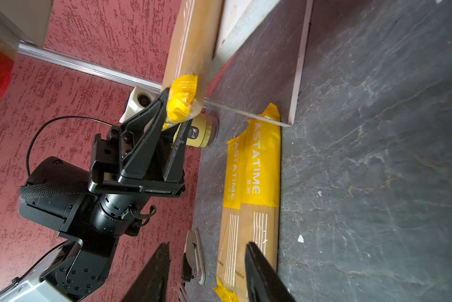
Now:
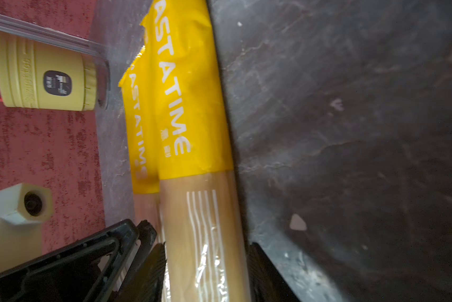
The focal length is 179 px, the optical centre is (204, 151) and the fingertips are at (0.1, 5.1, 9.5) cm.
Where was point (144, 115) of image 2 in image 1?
[239, 167]
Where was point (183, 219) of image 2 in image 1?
[250, 224]
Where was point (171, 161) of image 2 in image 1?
[249, 195]
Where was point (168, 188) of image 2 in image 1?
[244, 208]
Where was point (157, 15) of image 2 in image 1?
[255, 128]
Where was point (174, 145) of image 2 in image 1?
[252, 188]
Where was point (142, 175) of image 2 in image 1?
[231, 197]
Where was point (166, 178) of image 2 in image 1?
[244, 203]
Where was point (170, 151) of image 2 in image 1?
[250, 190]
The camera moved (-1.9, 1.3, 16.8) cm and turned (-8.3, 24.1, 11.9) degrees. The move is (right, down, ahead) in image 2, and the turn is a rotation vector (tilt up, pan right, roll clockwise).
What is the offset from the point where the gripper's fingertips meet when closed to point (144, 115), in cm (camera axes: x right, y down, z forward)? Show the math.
In image 1: (239, 167)
Lens distortion: small, but non-square pixels can throw off triangulation
Depth by eye: about 18.8 cm
Right of the camera: about -6.2 cm
Down from the camera: about -3.6 cm
Offset = (right, down, depth) - fingertips = (-6.2, -3.6, 18.8) - (0.1, 5.1, 9.5) = (-6.3, -8.7, 9.3) cm
Between the fingers? no
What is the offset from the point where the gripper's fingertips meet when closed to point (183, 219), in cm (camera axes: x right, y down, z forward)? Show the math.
In image 1: (250, 224)
Lens distortion: small, but non-square pixels can throw off triangulation
Depth by eye: about 13.5 cm
Right of the camera: about -1.5 cm
Down from the camera: about 4.8 cm
Offset = (right, down, depth) - fingertips = (-1.5, 4.8, 13.5) - (0.1, 5.1, 9.5) = (-1.6, -0.3, 4.0) cm
Between the fingers? no
